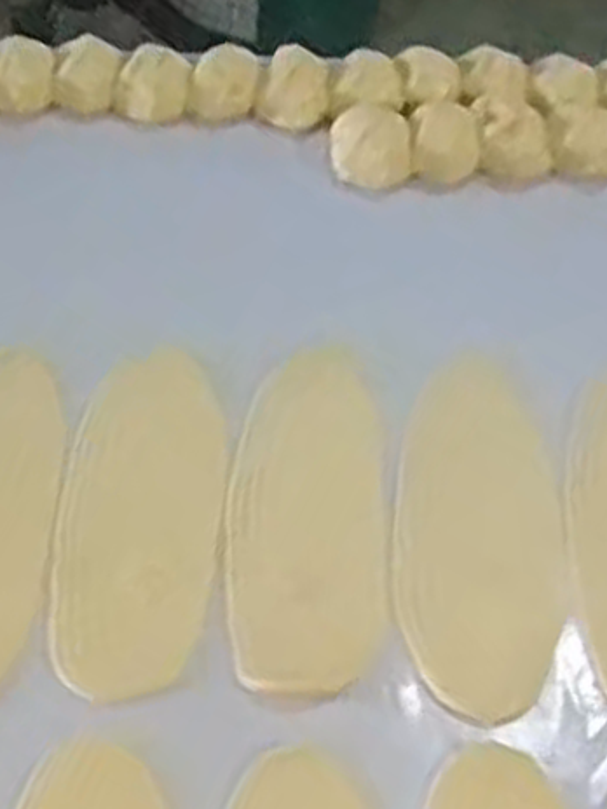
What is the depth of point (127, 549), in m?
0.703
